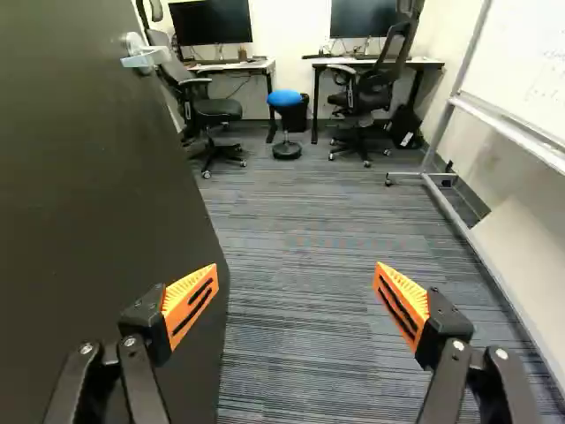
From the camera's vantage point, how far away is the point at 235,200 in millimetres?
1719

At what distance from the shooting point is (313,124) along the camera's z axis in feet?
8.60

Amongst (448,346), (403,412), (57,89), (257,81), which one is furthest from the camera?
(257,81)

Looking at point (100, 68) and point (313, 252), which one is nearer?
point (100, 68)

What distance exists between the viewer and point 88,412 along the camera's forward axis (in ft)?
0.27

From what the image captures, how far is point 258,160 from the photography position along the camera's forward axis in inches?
88.39

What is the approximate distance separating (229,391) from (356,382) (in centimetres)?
49.7

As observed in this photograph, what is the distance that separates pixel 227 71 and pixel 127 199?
7.233 ft

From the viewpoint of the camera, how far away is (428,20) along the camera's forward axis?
83.45 inches

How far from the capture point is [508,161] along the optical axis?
4.092 ft

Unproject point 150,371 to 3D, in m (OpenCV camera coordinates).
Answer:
(-0.061, 0.066, 0.091)

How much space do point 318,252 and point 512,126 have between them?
1.12 meters

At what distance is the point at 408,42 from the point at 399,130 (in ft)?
3.30

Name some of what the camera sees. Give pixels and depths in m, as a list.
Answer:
- whiteboard (521,71): 0.889 m
- blue stool (284,99): 1.833 m

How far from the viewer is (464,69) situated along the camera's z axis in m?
1.25

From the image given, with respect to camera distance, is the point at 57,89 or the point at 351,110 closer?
the point at 57,89

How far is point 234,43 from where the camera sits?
2.36 metres

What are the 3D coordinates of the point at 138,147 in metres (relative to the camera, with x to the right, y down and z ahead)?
(-0.334, -0.162, 0.461)
